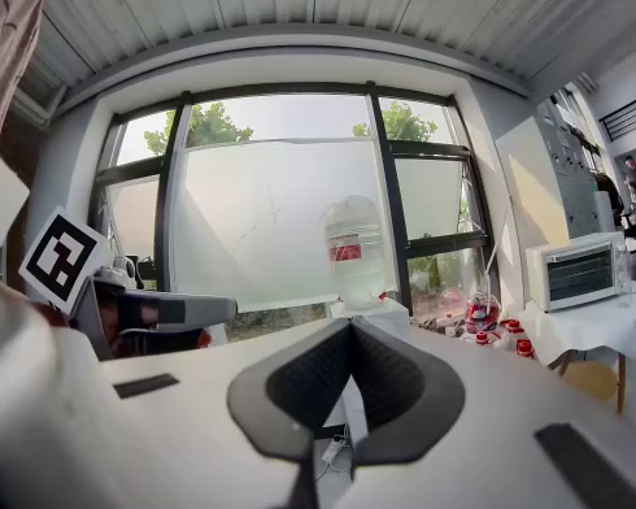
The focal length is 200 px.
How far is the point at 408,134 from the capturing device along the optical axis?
1.413 m

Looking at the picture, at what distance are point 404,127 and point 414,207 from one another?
76.1 cm

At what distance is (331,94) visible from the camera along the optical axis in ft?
4.450

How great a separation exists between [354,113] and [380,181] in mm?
663

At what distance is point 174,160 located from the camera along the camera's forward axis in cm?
130.0

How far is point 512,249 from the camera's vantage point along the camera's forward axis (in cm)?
109.6

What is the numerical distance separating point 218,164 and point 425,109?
195.4 centimetres

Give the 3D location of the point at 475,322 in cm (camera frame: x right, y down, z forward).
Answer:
(108.1, 52.9, 111.8)

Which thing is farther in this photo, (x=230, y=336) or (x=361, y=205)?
(x=230, y=336)

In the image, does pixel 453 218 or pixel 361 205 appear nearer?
pixel 361 205

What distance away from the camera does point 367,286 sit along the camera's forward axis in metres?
0.756

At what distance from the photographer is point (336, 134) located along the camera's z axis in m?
1.362

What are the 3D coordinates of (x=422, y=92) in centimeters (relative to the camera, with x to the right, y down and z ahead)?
(99.7, -158.3, 136.3)

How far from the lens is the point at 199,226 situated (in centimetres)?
135.0

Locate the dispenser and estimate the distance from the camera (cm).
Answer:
(373, 310), 75.5 cm

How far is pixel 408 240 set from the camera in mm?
1292

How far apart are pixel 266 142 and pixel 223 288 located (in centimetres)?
111.3
